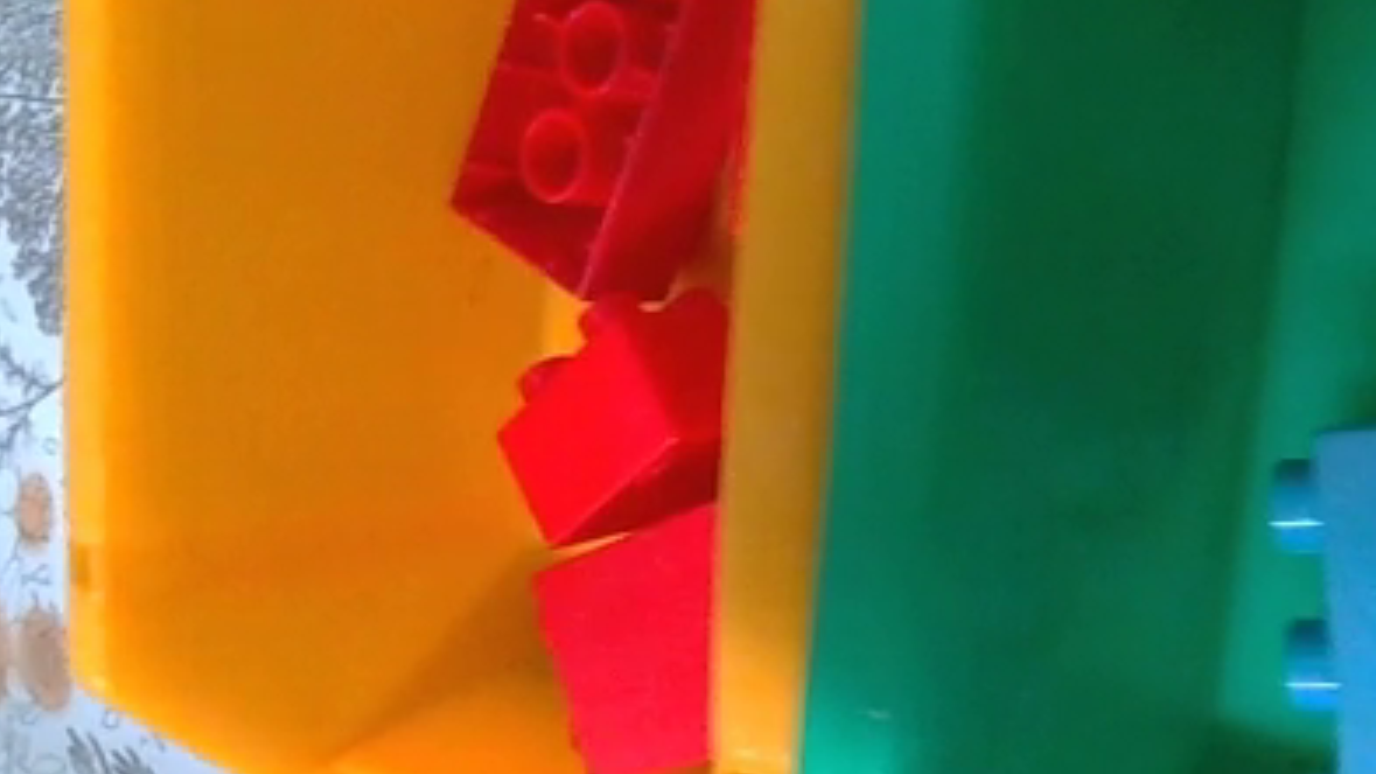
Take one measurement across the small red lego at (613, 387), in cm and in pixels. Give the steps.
True span: about 3.1 cm
Edges: (605, 303), (627, 530)
Span in the image = sqrt((627 - 605)^2 + (530 - 303)^2) = 228 px
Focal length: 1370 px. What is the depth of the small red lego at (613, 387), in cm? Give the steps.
Distance = focal length * true span / span in the image = 1370 * 3.1 / 228 = 18.6 cm
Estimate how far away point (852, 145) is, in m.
0.103
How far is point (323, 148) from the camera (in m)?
0.195
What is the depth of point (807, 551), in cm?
11.0
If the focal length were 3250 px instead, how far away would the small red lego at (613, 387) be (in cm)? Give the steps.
Distance = focal length * true span / span in the image = 3250 * 3.1 / 228 = 44.2 cm
